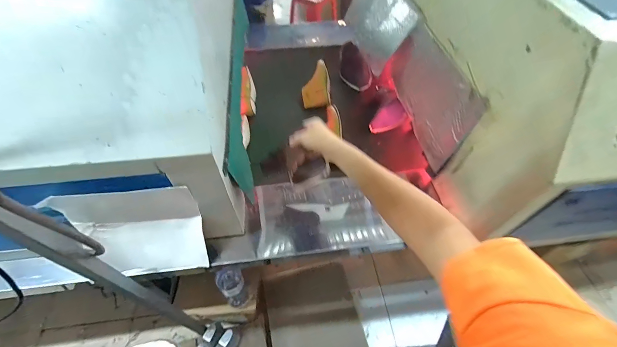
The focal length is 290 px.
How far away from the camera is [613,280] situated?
145.9 cm

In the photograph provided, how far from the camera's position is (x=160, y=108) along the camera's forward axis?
504 mm

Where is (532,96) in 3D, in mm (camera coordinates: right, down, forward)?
(408, -140, 533)

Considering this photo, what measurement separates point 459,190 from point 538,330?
65.2cm

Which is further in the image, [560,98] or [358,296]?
[358,296]

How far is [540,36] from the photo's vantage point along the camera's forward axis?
50.3 cm

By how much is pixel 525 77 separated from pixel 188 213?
0.740 m

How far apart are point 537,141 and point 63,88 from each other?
83.1 centimetres

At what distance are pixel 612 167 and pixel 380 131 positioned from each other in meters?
0.624

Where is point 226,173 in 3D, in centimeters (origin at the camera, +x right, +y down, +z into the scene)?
(-17.2, -0.1, 61.6)

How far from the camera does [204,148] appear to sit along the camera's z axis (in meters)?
0.527

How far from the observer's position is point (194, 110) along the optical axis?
51.1 centimetres

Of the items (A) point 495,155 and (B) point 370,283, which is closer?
(A) point 495,155

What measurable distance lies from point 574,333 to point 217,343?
124.0 centimetres

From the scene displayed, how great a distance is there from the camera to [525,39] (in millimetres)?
530

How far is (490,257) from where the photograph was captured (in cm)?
30.5

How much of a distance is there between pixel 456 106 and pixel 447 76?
9.2cm

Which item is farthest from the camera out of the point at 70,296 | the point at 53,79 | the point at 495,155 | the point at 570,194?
the point at 70,296

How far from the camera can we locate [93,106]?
1.625 feet

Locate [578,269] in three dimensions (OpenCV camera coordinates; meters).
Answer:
(1.401, 0.499, 1.516)

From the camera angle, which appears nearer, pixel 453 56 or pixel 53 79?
pixel 53 79

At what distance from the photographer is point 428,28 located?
2.774 ft

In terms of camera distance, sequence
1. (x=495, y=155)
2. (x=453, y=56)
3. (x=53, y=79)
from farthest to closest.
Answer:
1. (x=453, y=56)
2. (x=495, y=155)
3. (x=53, y=79)
